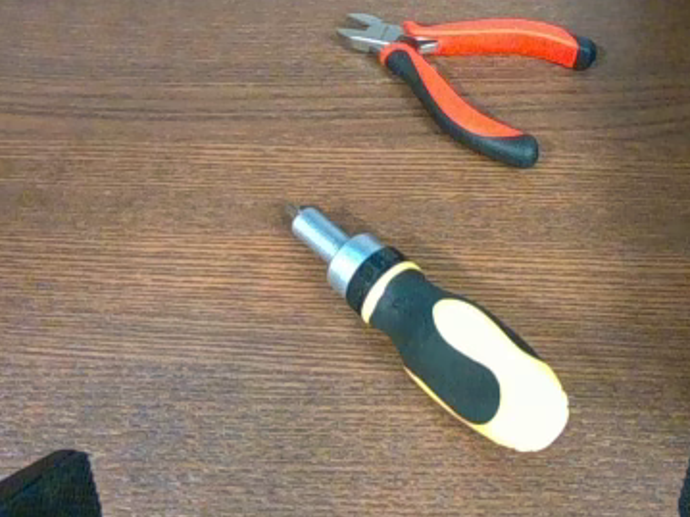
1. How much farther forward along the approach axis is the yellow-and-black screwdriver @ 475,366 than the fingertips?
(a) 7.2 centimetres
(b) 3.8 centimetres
a
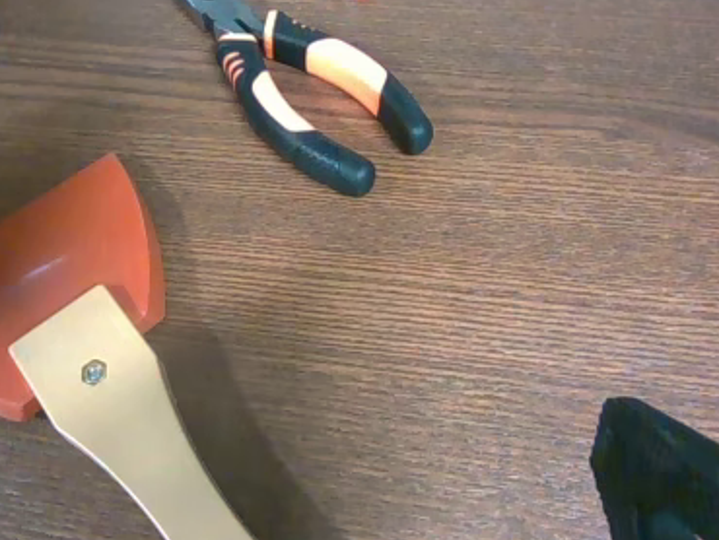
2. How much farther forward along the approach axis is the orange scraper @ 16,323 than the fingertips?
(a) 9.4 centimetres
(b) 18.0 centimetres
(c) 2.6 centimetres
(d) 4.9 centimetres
a
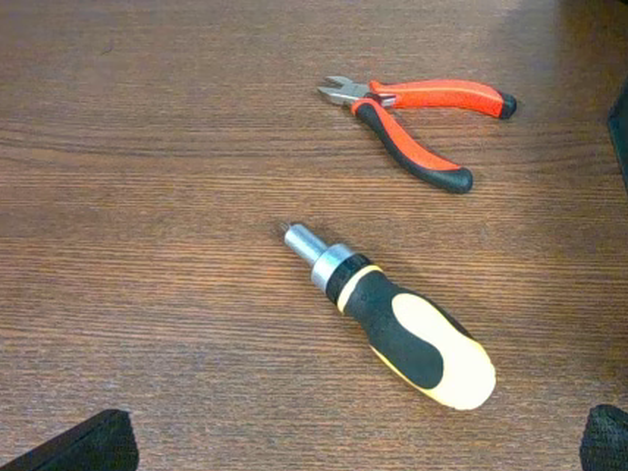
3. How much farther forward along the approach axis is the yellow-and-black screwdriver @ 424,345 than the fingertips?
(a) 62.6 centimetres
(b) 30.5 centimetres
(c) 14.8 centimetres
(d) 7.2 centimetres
d
